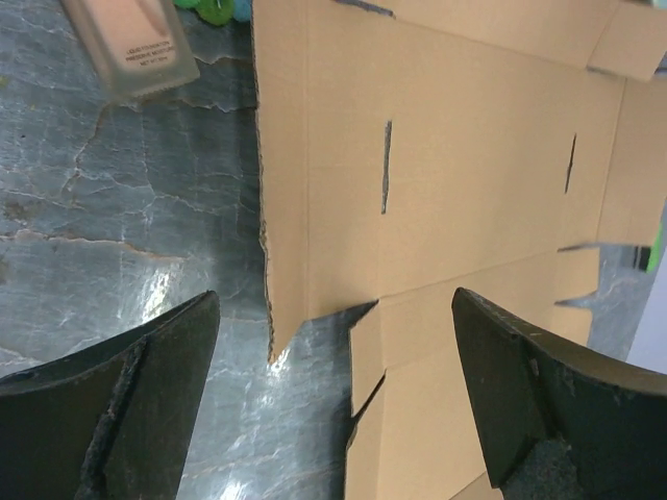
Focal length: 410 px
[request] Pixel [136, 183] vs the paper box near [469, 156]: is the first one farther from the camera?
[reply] No.
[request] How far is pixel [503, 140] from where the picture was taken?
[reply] Around 13.3 inches.
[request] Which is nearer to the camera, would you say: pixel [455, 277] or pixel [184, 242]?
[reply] The nearer one is pixel [184, 242].
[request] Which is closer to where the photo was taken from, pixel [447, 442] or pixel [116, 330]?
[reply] Pixel [116, 330], by the look of it.
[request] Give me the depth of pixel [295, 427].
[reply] The camera is 10.5 inches from pixel [295, 427].
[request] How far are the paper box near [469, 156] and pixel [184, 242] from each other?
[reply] About 8.7 inches, straight-line.
